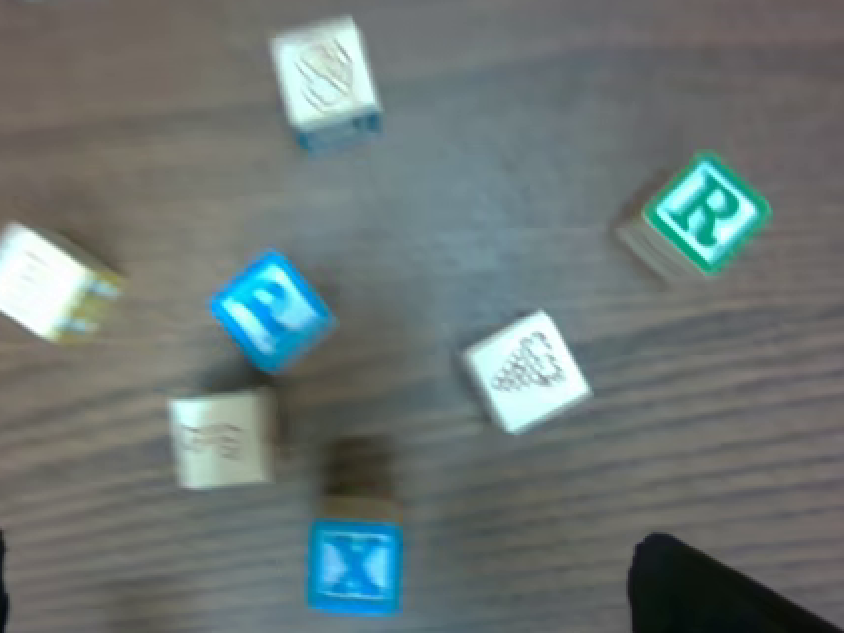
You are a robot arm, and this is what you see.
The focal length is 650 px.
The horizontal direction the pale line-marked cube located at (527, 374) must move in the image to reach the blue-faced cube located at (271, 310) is left.
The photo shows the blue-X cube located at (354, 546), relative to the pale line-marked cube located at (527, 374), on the left.
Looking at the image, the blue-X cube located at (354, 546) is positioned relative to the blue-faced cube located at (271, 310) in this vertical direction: down.
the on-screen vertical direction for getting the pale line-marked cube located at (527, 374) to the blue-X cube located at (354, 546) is down
